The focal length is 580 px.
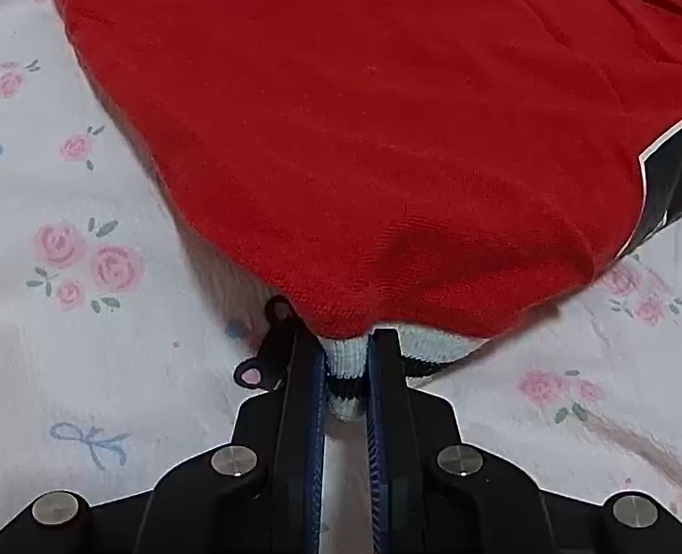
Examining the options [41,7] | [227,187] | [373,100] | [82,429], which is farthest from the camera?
[41,7]

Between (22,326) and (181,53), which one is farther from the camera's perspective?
(181,53)

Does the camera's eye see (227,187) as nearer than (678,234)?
Yes

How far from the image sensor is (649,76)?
0.704 ft

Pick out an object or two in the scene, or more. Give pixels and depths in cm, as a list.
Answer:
- red knit sweater [382, 93]: 16.9 cm

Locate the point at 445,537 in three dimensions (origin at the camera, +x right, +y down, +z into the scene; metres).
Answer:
(0.014, 0.035, 0.070)

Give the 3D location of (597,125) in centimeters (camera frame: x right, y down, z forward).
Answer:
(8.6, -4.8, 17.3)

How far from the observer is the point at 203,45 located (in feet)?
0.569

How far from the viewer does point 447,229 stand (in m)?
0.121

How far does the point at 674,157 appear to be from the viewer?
164 millimetres

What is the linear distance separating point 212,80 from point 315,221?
0.070 meters

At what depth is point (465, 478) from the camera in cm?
7.6

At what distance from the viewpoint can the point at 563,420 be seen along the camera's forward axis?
0.133 metres

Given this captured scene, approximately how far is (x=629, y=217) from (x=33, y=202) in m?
0.168

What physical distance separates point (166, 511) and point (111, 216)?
10.0 cm

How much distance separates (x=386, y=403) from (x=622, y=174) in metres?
0.109

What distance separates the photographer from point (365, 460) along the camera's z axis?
12.3 centimetres

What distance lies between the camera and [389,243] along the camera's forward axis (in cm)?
11.8
